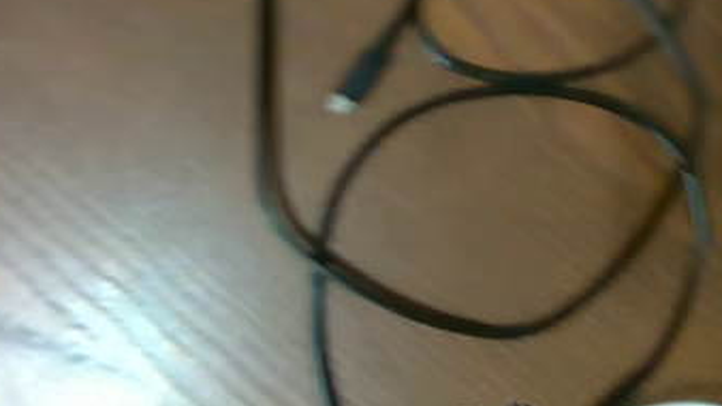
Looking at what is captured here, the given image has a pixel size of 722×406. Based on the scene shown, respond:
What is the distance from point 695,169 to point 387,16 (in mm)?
143

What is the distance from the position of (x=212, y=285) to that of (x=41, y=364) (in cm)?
7.1

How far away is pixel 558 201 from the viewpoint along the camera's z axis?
0.28 meters

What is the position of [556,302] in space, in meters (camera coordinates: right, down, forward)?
(0.082, 0.042, 0.280)

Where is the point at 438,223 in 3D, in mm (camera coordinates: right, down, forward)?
(32, 8, 282)

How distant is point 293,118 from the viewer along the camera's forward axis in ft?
0.93

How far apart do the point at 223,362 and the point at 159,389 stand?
2.7 cm

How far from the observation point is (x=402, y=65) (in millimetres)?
281

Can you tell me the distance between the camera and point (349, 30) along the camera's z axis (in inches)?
11.08

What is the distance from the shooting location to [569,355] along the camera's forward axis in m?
0.28

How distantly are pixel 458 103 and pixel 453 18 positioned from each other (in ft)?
0.11

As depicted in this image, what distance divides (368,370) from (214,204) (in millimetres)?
90

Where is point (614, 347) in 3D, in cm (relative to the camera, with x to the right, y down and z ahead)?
(10.7, 6.1, 28.0)

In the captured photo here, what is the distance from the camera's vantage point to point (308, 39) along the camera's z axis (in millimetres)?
282

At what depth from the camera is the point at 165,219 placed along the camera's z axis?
0.28m

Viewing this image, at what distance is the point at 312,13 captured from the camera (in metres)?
0.28

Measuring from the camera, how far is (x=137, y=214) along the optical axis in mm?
286

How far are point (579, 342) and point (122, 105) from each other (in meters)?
0.20
